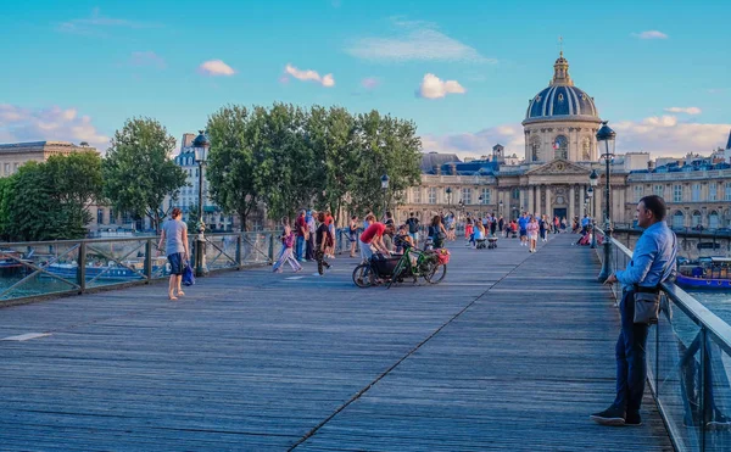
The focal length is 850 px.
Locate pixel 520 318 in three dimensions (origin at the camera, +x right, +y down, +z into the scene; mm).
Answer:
(2541, 1515, 13953)

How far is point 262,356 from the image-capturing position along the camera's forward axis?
1009 cm

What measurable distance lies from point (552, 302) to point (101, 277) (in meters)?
9.43

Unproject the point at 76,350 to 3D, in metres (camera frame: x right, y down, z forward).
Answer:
(-3.57, 1.53, 10.51)

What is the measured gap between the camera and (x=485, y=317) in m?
14.0

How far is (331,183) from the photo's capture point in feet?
211

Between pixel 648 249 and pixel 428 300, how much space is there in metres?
9.86

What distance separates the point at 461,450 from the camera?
20.7 ft

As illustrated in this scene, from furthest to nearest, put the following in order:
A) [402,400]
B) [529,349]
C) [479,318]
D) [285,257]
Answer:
[285,257] → [479,318] → [529,349] → [402,400]

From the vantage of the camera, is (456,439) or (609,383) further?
(609,383)

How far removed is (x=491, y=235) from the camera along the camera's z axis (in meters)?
49.4

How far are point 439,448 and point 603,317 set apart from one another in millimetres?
8448

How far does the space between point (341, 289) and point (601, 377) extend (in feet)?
34.0

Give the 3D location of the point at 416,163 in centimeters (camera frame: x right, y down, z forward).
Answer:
(411, -505, 6931)

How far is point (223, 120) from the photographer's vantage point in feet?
219

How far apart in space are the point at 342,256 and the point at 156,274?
13.0m

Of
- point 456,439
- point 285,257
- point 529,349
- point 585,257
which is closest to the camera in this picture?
point 456,439

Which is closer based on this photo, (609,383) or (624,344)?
(624,344)

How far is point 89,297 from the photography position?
16984mm

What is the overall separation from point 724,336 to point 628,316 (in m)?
2.42

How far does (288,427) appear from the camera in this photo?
691cm

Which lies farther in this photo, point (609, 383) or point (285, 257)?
point (285, 257)

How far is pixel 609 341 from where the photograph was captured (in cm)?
1148
